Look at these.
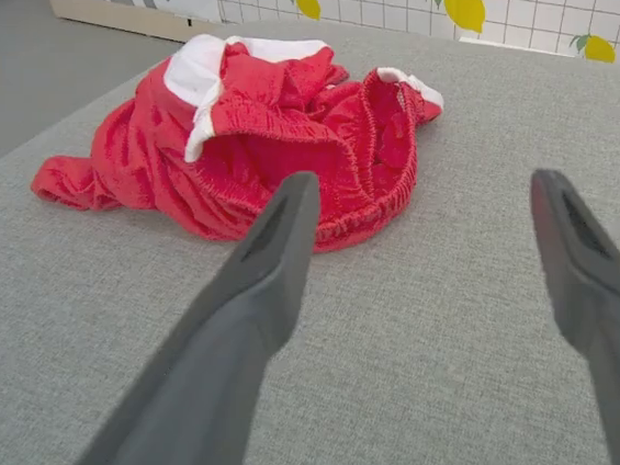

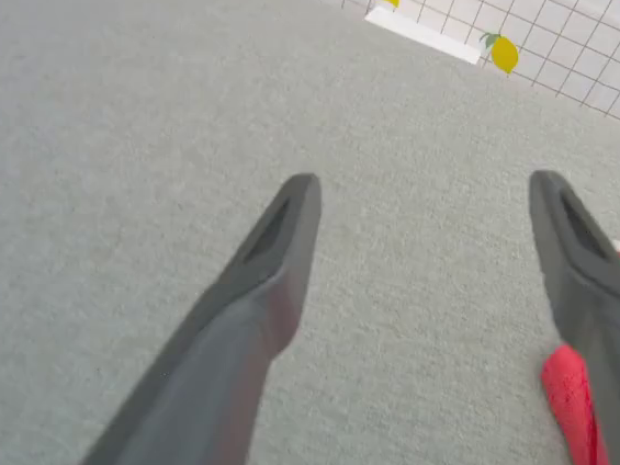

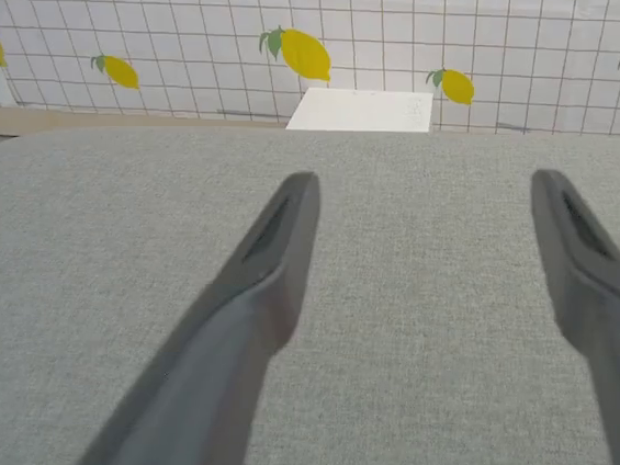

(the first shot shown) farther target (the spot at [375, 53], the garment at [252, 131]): the spot at [375, 53]
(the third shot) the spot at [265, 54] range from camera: 82 cm
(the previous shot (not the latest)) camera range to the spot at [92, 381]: 23 cm
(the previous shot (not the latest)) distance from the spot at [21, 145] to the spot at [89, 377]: 13 cm
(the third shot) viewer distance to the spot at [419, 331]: 24 cm
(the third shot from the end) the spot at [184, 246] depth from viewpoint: 29 cm
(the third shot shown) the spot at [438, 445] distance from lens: 20 cm
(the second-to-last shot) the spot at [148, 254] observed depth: 26 cm
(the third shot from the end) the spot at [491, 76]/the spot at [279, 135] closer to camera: the spot at [279, 135]
